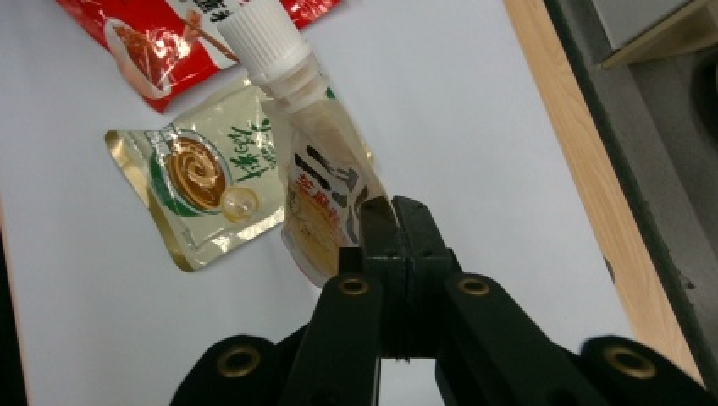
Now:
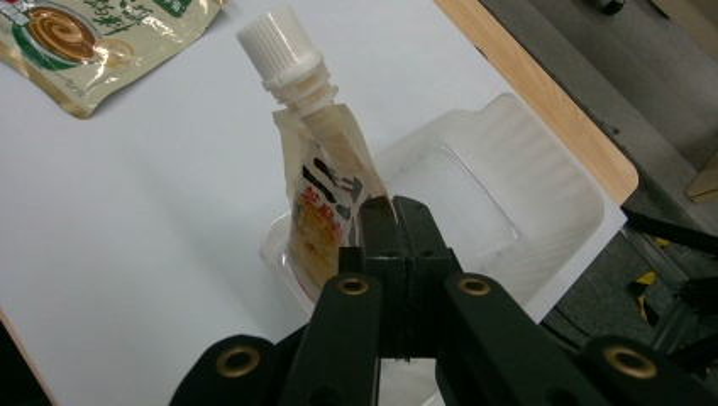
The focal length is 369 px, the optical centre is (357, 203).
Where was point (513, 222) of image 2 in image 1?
out of view
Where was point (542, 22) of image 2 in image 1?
[655, 141]
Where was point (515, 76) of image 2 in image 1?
[637, 310]
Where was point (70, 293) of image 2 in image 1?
out of view
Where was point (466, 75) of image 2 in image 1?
[589, 309]
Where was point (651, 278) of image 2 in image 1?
out of view
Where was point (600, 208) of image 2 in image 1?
out of view
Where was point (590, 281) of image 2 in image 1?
out of view
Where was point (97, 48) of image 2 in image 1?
[225, 197]
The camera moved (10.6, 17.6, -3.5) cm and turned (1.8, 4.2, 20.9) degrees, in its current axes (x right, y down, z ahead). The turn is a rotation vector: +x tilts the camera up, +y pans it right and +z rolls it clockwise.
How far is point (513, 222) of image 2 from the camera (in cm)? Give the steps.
Match in image 1: out of view, so can't triangulate
Estimated depth ≈ 35.5 cm
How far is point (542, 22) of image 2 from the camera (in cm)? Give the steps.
Match in image 1: (655, 141)
Lens distortion: small
Without the rotation = (655, 141) rotated by (-1.8, -4.2, -20.9) degrees = (575, 64)
Parallax in y = 64 - 22 = 42 px
Pixels from centre = 64 - 203 = -139 px
Depth = (focal length × move down - pixels from centre × move ahead) / parallax = (369 × 17.6 - (-139) × (-3.5)) / 42 = (6494.4 - 486.5) / 42 = 6007.9 / 42 = 143.0 cm
